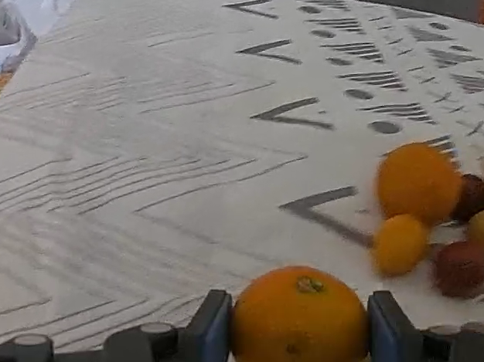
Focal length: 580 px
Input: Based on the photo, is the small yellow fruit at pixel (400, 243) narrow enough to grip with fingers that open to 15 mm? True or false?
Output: False
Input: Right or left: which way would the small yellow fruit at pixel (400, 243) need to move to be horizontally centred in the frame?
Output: Left
